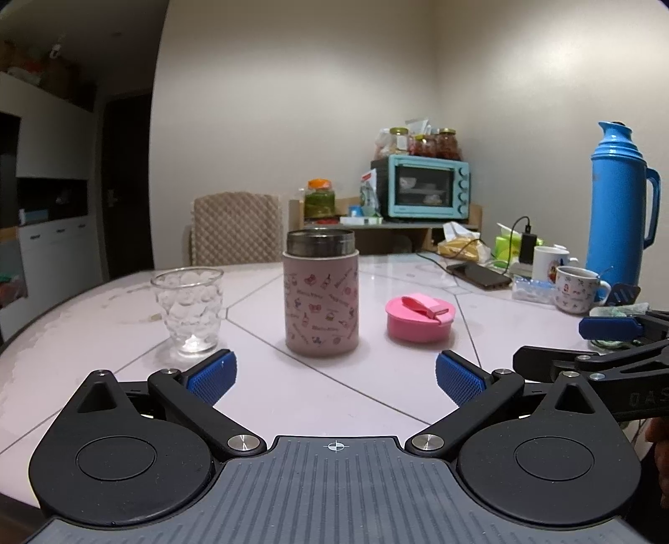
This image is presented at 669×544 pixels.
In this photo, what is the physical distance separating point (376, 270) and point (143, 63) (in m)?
2.92

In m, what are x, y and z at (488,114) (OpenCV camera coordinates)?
(0.715, -0.752, 1.192)

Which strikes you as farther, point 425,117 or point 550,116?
point 425,117

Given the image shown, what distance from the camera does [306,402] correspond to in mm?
251

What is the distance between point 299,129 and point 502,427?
1578mm

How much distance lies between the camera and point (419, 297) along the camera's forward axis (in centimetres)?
37.1

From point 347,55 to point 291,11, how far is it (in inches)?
16.70

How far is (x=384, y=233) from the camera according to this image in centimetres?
153.8

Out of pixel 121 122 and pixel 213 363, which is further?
pixel 121 122

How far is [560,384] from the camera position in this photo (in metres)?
0.07

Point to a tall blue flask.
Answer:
[619, 209]

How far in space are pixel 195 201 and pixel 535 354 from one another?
1.39m

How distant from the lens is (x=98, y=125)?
2.17 meters

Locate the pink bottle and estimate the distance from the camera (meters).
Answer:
(321, 299), 0.311 meters

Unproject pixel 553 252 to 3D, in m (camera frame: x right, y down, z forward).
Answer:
(0.429, -0.047, 0.505)

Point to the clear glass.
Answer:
(188, 310)

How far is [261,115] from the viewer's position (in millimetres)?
1367

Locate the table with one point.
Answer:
[126, 377]

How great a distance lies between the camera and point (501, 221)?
123.1 cm

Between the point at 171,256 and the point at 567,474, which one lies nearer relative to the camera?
the point at 567,474

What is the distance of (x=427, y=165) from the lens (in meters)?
1.34
